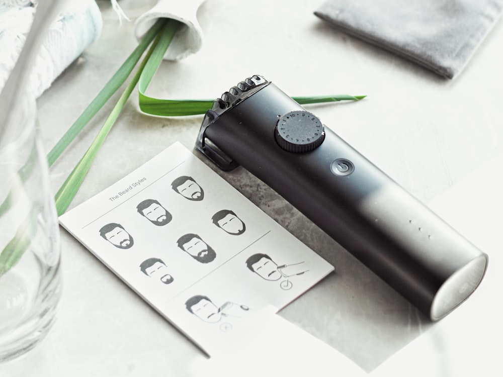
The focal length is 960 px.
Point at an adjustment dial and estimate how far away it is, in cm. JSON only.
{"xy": [299, 131], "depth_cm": 45.8}
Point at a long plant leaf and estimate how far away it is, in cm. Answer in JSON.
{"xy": [104, 130], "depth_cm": 49.9}
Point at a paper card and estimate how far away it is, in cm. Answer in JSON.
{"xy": [194, 245], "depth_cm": 45.7}
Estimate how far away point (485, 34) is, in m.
0.557
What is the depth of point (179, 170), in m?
0.489
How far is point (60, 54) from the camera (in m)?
0.507
